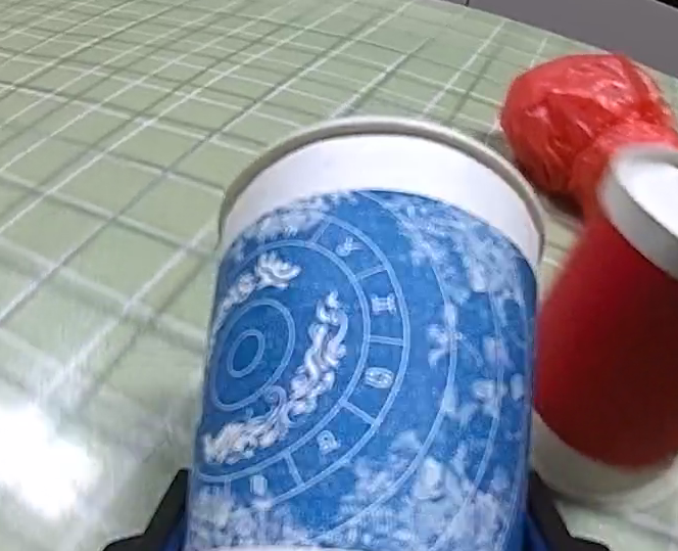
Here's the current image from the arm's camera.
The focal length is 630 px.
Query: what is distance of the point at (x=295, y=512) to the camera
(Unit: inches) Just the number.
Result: 2.9
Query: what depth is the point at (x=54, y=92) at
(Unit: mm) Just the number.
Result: 300
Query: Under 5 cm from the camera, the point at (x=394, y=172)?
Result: Nope
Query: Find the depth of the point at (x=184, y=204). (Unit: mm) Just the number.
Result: 233
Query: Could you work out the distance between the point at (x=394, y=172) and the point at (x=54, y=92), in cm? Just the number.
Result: 27.0
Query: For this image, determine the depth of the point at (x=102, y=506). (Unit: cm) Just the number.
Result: 13.9
